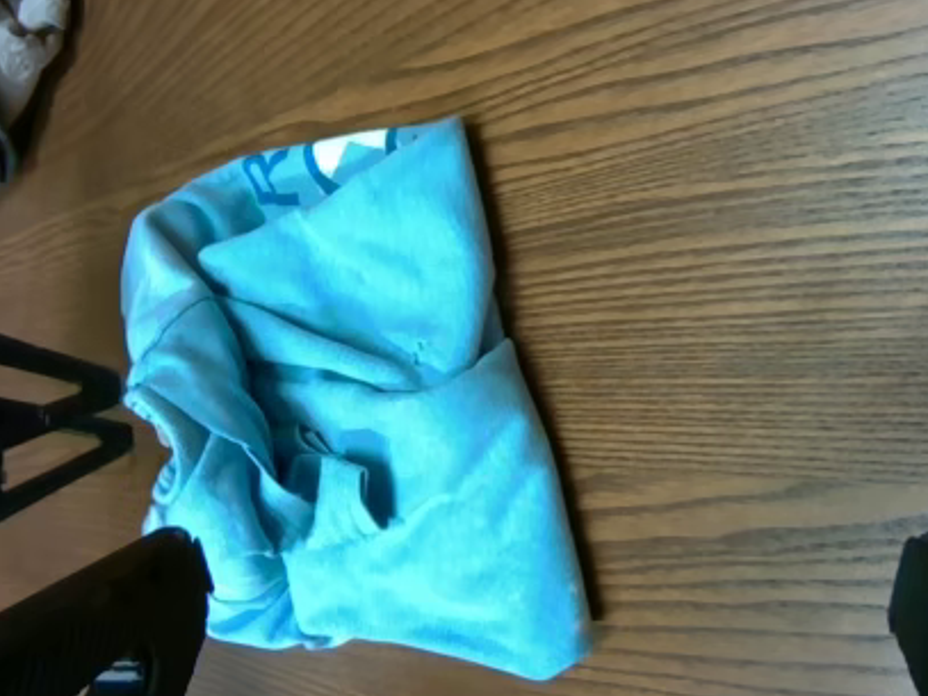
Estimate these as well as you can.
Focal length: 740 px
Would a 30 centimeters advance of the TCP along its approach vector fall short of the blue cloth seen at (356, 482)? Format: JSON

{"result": false}

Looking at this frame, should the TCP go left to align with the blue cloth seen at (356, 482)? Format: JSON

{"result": true}

